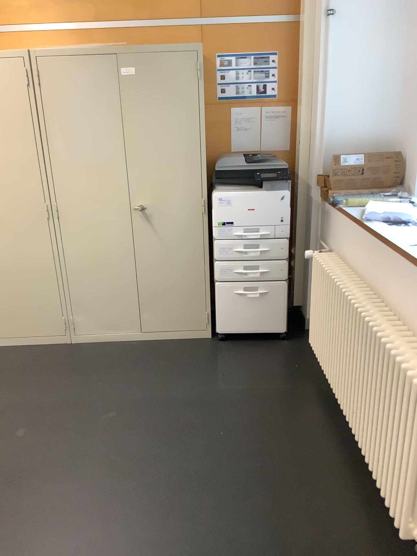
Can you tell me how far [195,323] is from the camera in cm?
328

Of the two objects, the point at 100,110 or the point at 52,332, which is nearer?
the point at 100,110

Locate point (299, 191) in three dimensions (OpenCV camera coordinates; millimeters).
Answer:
(637, -558, 3193)

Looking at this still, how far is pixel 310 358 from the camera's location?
2.97m

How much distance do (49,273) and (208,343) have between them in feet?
3.88

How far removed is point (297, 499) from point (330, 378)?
2.38 ft

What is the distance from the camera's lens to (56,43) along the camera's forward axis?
3.12m

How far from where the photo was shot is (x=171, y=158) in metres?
2.89

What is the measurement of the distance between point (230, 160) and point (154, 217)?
671 mm

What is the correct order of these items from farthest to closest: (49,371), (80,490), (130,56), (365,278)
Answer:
1. (49,371)
2. (130,56)
3. (365,278)
4. (80,490)

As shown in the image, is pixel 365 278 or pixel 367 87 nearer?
pixel 365 278

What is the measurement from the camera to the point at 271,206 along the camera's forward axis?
2.94 metres

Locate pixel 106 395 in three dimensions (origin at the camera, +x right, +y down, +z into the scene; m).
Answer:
(-0.58, 0.71, 2.65)

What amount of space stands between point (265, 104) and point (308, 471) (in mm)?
2401

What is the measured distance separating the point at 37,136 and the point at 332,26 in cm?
191

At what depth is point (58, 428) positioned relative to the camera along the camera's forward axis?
237 centimetres

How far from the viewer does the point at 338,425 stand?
7.60 ft

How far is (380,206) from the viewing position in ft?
8.30

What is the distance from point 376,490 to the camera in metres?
1.89

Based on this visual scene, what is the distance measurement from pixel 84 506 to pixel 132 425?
53cm

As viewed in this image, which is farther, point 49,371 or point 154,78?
point 49,371

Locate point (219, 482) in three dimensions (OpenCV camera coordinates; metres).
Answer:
(0.05, 0.90, 1.98)

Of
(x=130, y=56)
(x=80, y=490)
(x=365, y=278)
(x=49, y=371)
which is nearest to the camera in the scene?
(x=80, y=490)
